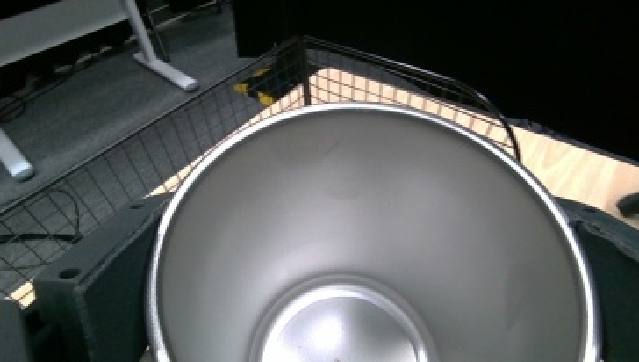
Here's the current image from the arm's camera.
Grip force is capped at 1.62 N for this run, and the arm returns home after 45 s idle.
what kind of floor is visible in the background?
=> Grey, looks like carpet
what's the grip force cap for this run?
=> 1.62 N
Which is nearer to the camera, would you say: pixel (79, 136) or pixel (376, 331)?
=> pixel (376, 331)
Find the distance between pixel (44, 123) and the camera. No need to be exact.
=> 163 centimeters
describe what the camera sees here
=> An empty, shiny round container is held between two dark gripper jaws, with black wire mesh, a light wood surface and a grey floor behind it.
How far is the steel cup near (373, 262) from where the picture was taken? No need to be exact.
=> 12 centimeters
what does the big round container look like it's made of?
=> It looks like metal, probably stainless steel with a brushed finish.
